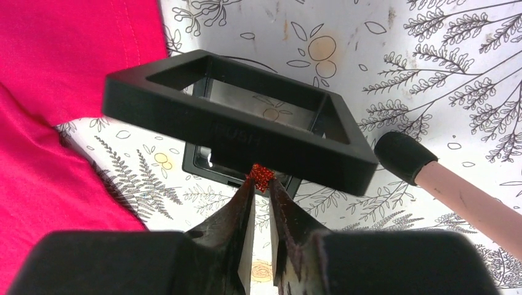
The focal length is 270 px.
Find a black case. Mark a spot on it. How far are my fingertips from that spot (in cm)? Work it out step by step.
Where the fingertips would meet: at (262, 183), depth ≈ 14.9 cm
Black case: at (247, 135), depth ≈ 6.4 cm
Forward = object depth − fingertip depth = 6.4 − 14.9 = -8.5 cm
Right of the fingertips ≈ -0.3 cm
Down from the fingertips ≈ -2.2 cm
Distance = √(forward² + right² + down²) = √((-8.5)² + (-0.3)² + (-2.2)²) = 8.8 cm
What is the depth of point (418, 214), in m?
0.165
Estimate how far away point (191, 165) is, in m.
0.154
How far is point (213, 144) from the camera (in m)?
0.065
